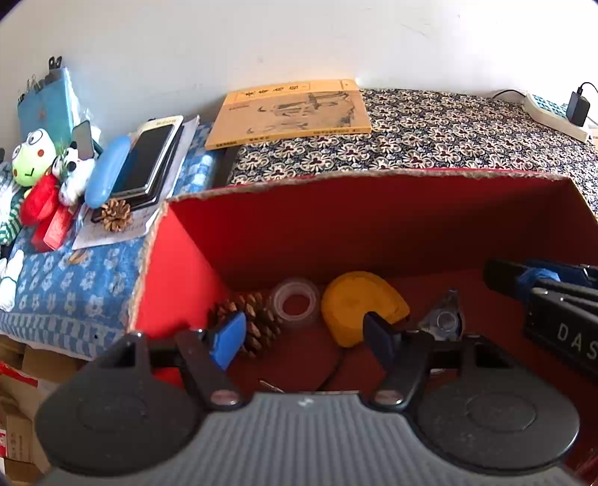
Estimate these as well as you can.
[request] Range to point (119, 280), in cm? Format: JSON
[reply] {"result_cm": 28.9}
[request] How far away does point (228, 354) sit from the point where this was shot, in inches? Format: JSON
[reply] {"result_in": 4.2}
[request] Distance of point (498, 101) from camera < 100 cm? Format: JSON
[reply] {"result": true}
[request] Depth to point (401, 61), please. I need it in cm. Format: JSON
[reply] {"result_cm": 40.6}
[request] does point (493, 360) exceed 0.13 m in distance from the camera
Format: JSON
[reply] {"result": false}
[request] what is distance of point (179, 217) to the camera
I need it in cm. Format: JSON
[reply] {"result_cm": 15.9}
